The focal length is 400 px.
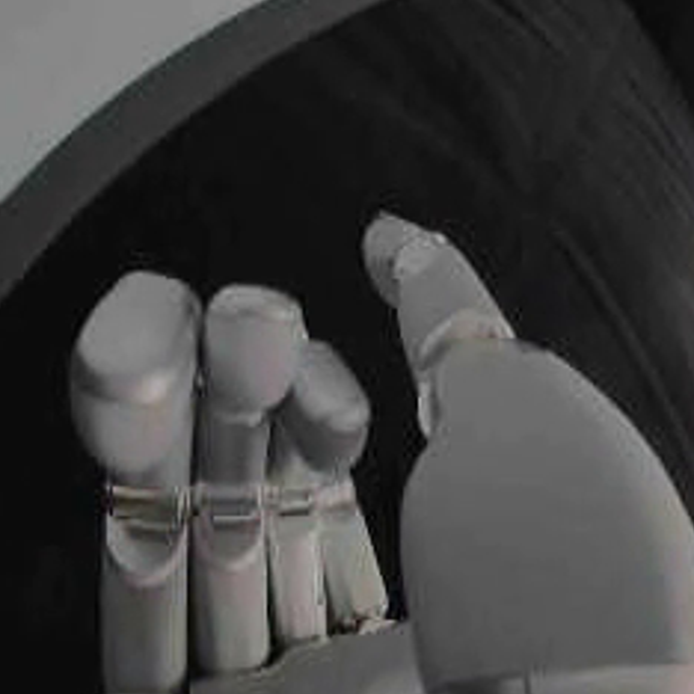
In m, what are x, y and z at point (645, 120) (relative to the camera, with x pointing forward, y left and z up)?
(1.354, -1.274, 0.844)

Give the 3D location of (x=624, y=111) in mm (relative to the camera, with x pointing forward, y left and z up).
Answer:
(1277, -1089, 802)

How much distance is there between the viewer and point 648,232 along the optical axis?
112.4cm

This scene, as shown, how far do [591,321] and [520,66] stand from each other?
0.660m

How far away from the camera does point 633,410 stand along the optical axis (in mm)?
882

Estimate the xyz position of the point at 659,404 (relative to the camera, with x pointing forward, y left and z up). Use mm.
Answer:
(939, -917, -118)

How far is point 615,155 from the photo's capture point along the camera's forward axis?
1148 mm

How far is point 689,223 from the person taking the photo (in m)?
1.320

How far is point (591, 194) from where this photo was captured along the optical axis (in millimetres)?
1025

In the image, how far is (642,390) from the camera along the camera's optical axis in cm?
91.7

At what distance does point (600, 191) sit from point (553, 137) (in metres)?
0.214

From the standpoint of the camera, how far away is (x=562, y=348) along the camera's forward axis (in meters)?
0.822

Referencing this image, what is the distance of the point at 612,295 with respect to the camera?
3.122ft

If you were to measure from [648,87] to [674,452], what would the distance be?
4.941 ft

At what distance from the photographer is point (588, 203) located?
1007mm
